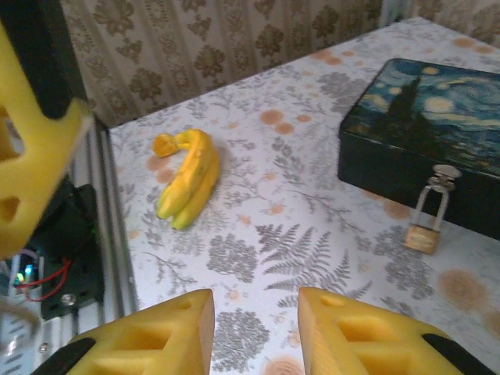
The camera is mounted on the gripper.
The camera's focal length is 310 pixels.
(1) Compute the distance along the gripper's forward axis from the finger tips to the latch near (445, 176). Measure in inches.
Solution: 8.1 in ahead.
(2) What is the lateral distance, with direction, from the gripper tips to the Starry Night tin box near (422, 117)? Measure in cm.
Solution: 19.3 cm to the right or so.
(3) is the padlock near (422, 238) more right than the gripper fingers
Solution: yes
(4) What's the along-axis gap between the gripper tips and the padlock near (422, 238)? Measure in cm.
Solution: Still 19.6 cm.
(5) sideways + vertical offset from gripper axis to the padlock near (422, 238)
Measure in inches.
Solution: Move the gripper 7.1 in to the right and 4.4 in down.
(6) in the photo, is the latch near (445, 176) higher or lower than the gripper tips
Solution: In the photo, the latch near (445, 176) appears higher than the gripper tips.
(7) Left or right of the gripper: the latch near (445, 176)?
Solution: The latch near (445, 176)? right.
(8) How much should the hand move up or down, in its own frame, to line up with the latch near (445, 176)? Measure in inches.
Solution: The up/down move of the end effector in its own frame that lines it up with the latch near (445, 176) is 1.8 in down.
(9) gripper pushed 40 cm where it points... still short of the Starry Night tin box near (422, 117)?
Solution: no
